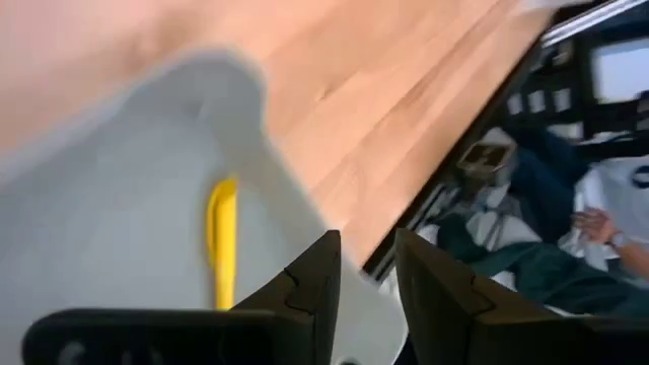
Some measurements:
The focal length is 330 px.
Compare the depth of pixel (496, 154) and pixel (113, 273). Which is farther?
pixel (496, 154)
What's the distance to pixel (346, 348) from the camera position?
224 mm
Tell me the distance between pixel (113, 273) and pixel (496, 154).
345 mm
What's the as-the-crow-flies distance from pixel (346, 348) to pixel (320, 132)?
156 mm
